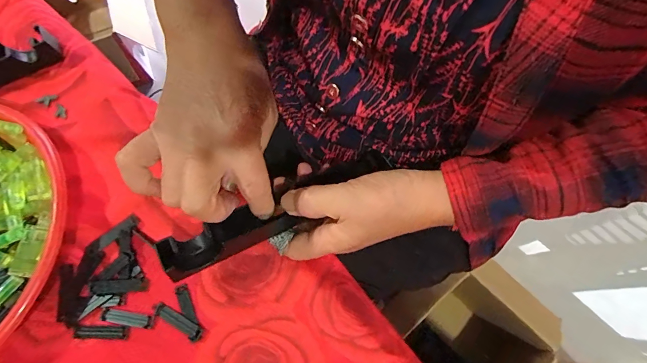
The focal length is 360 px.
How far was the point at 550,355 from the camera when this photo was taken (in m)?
0.583

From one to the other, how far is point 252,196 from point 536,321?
0.594 meters

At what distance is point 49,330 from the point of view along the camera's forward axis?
29.4 centimetres

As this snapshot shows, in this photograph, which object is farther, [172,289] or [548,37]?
[172,289]

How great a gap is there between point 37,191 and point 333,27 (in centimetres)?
27.7

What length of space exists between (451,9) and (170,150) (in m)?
0.179

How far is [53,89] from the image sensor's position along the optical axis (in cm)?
37.1

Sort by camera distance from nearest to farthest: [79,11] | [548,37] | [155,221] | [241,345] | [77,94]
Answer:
[548,37]
[241,345]
[155,221]
[77,94]
[79,11]

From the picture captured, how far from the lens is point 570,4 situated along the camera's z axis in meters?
0.136

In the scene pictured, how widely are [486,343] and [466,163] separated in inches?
23.56

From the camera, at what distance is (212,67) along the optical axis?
23.3 centimetres

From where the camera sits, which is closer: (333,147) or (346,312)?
(346,312)

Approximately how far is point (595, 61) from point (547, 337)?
1.949 ft

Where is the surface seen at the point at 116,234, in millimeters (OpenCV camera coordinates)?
(-179, 46, 312)

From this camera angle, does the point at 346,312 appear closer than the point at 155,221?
Yes

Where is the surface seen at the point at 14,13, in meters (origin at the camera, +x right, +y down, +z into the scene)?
(-0.349, -0.189, 0.408)

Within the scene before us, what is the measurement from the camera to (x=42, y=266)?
283 mm

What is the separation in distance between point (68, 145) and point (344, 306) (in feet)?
0.987

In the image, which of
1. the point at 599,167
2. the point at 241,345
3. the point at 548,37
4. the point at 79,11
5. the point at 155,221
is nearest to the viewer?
the point at 548,37

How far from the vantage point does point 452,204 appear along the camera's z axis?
0.853ft

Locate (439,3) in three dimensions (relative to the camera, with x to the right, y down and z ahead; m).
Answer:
(0.056, -0.086, 0.175)

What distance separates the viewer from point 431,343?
2.397ft

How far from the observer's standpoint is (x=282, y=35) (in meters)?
0.334
